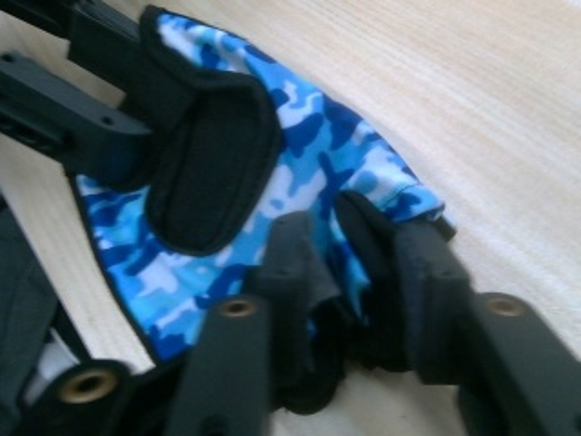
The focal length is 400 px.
Operator: Estimate how far from the lens the spot at (189,407) is. (Unit: centimeters) Number only.
Robot: 4.8
Operator: Identify the one closer to the camera: the spot at (471,320) or the spot at (78,93).
Robot: spot at (471,320)
Operator: Relative to the camera, is the spot at (102,233) farther off than the spot at (427,262)?
Robot: yes
